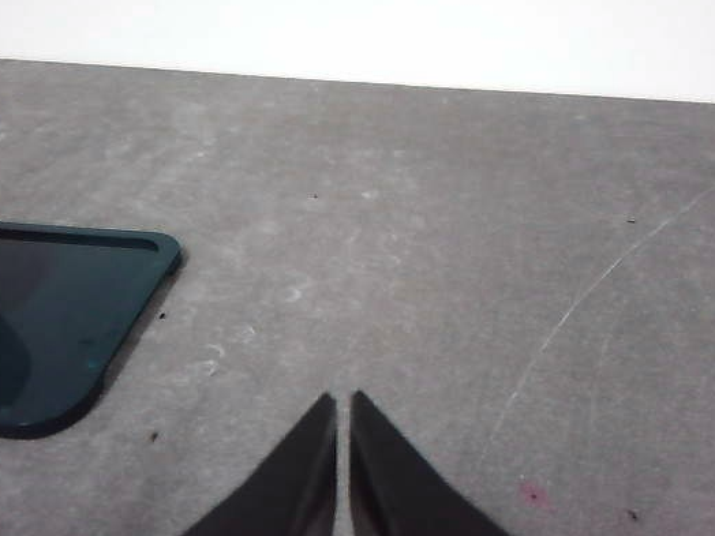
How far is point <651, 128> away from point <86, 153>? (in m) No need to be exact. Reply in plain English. Looks like 0.51 m.
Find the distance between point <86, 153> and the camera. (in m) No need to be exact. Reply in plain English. About 0.50 m.
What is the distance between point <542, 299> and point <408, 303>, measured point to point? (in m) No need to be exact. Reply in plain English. About 0.08 m, straight-line.
